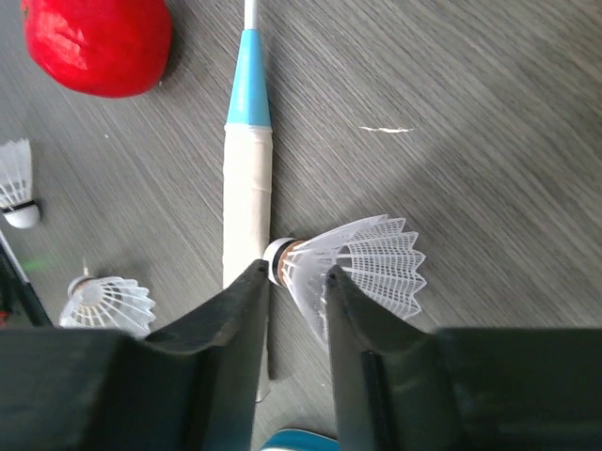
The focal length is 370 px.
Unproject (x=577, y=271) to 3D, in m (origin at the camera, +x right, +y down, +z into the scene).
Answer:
(0.108, 0.018, 0.143)

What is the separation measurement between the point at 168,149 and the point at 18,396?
237 mm

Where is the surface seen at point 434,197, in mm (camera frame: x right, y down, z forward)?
(59, -12, 166)

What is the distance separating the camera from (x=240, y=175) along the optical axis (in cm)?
19.0

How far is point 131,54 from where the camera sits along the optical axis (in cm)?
19.7

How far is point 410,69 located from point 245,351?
13.9 centimetres

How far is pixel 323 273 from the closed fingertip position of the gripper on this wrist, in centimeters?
1.5

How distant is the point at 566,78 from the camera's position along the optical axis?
0.443 feet

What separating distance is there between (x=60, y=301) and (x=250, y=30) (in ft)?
1.069

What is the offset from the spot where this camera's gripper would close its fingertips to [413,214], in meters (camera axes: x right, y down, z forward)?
(0.055, -0.023, 0.023)

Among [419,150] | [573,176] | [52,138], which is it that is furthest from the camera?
[52,138]

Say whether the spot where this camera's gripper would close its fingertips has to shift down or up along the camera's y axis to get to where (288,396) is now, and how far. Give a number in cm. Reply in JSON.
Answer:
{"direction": "down", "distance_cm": 8.8}

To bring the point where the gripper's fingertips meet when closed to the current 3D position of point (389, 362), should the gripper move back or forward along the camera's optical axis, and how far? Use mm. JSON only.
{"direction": "back", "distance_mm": 104}

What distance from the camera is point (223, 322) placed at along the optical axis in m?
0.084

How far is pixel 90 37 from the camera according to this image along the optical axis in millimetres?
185

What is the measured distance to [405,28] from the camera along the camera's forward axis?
0.161m

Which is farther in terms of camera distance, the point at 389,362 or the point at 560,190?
the point at 560,190

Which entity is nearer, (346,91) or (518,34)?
(518,34)

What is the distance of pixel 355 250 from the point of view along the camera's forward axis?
0.169 meters

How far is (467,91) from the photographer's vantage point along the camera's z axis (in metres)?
0.153

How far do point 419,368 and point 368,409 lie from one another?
0.025 metres

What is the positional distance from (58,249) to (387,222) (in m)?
0.320

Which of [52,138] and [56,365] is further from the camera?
[52,138]

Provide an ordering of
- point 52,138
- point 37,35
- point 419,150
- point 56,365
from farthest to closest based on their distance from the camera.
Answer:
point 52,138, point 37,35, point 419,150, point 56,365

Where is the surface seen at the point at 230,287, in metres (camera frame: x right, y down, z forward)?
(-0.022, 0.019, 0.113)

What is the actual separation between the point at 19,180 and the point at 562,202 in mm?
402

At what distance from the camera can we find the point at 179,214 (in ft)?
0.831
